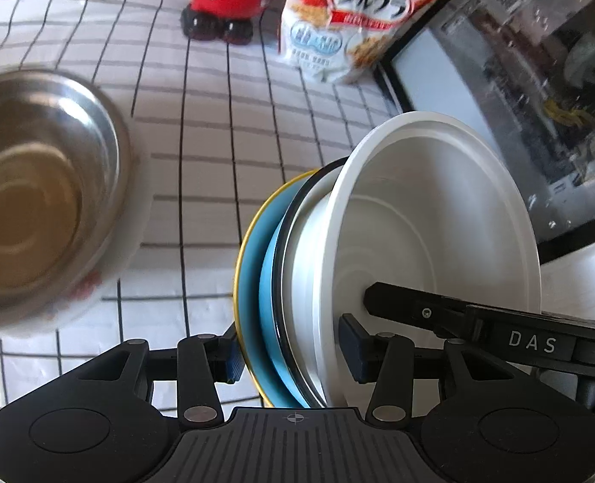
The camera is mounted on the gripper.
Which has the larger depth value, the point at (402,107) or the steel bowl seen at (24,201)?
The point at (402,107).
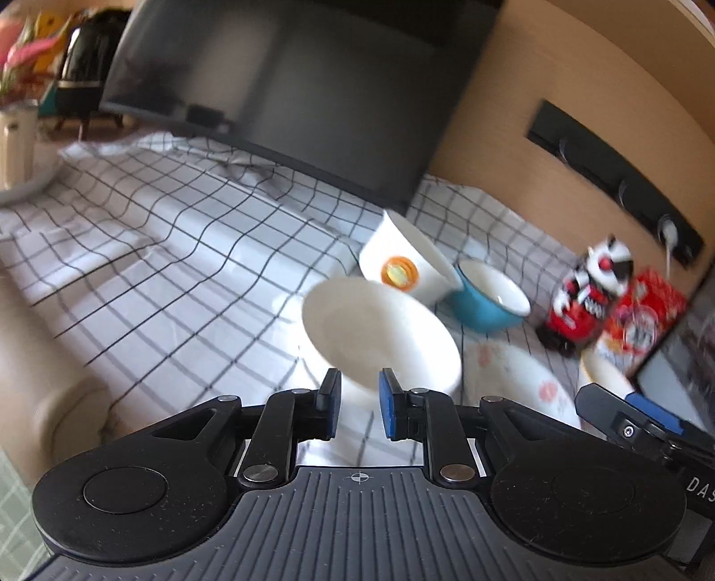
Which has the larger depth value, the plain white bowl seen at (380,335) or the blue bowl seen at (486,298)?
The blue bowl.
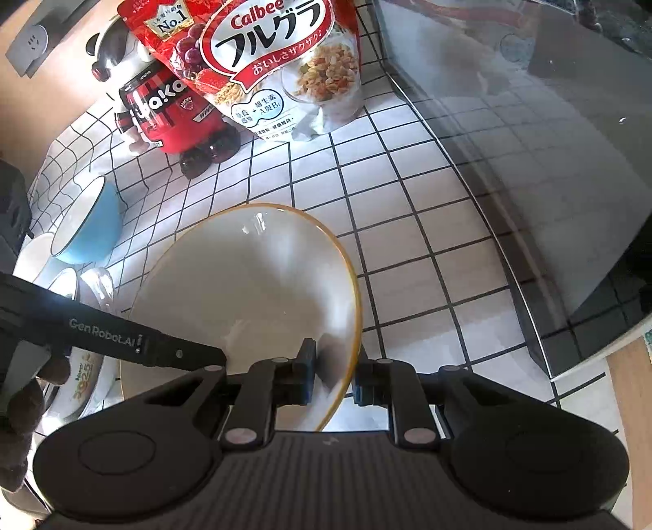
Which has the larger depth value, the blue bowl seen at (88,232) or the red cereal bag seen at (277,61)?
The blue bowl.
